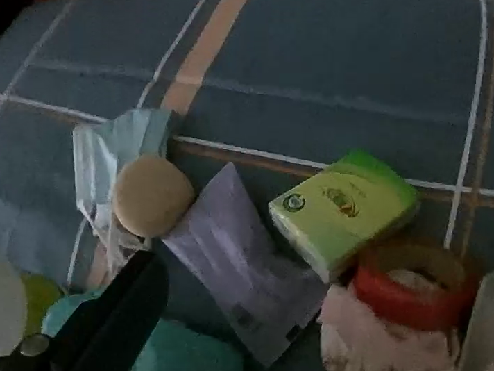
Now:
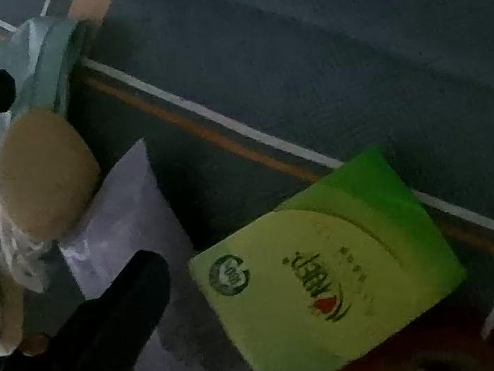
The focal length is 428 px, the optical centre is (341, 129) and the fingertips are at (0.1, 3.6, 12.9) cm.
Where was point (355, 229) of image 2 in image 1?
[357, 177]
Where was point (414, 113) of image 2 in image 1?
[381, 137]
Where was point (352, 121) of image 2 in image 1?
[348, 146]
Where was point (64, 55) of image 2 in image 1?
[164, 130]
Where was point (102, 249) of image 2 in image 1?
[202, 229]
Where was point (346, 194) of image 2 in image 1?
[350, 164]
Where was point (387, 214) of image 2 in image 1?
[373, 171]
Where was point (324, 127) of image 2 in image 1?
[332, 151]
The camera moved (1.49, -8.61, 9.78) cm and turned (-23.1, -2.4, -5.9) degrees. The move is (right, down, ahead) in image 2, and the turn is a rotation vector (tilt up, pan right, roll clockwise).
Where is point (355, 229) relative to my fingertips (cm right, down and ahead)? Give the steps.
In image 1: (357, 177)
Lens distortion: small
Corrected for the turn = (357, 177) rotated by (23.1, 2.4, 5.9) degrees = (380, 3)
Parallax in y = 3 - 229 = -226 px
Pixels from centre = 3 - 129 = -126 px
Depth = (focal length * move down - pixels from centre * move ahead) / parallax = (428 * (-8.61) - (-126) * 9.78) / (-226) = (-3685.08 - (-1232.28)) / (-226) = -2452.8 / (-226) = 10.9 cm
Right of the camera = (x - centre x) * depth / focal length = (355 - 341) * 10.9 / 428 = 0.4 cm
Down from the camera = (y - centre y) * depth / focal length = (229 - 129) * 10.9 / 428 = 2.5 cm
Offset = (right, down, depth) - fingertips = (0.4, 2.5, 10.9) - (0.1, 3.6, 12.9) = (0.3, -1.1, -2.0) cm
Between the fingers? maybe
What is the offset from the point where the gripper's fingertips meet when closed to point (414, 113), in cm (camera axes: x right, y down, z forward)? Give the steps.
In image 1: (381, 137)
Lens distortion: small
Corrected for the turn = (381, 137) rotated by (23.1, 2.4, 5.9) degrees = (412, -39)
Parallax in y = -39 - 113 = -152 px
Pixels from centre = -39 - 129 = -168 px
Depth = (focal length * move down - pixels from centre * move ahead) / parallax = (428 * (-8.61) - (-168) * 9.78) / (-152) = (-3685.08 - (-1643.04)) / (-152) = -2042.04 / (-152) = 13.4 cm
Right of the camera = (x - centre x) * depth / focal length = (414 - 341) * 13.4 / 428 = 2.3 cm
Down from the camera = (y - centre y) * depth / focal length = (113 - 129) * 13.4 / 428 = -0.5 cm
Offset = (right, down, depth) - fingertips = (2.3, -0.5, 13.4) - (0.1, 3.6, 12.9) = (2.2, -4.1, 0.5) cm
Between the fingers? no
